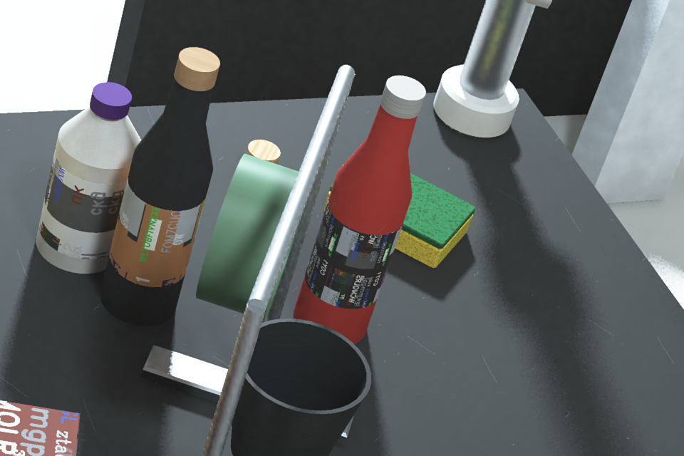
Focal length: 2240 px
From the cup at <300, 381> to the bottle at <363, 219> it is 0.27 meters.
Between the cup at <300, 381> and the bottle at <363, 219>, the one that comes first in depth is the cup.
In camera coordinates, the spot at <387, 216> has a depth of 1.68 meters.
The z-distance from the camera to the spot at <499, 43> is 1.98 meters.
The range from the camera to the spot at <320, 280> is 1.72 meters.
